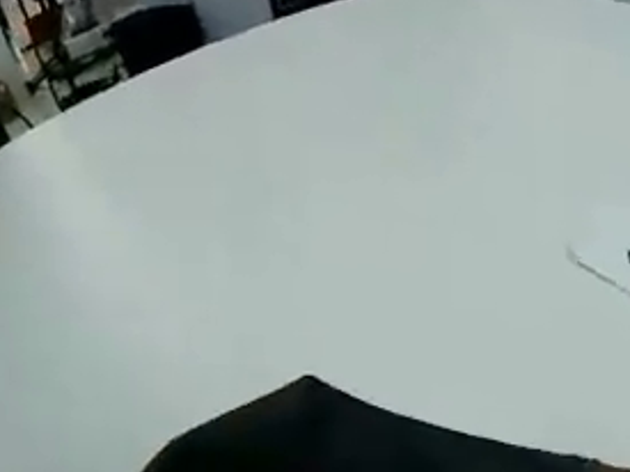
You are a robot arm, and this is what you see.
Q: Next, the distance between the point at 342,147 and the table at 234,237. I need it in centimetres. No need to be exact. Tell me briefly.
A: distance from the point at 342,147 to the table at 234,237 is roughly 9 cm
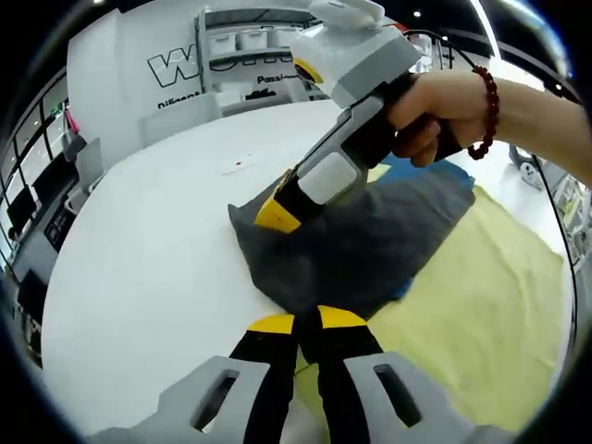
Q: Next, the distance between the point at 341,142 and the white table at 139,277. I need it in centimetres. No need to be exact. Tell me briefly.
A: distance from the point at 341,142 to the white table at 139,277 is roughly 22 cm
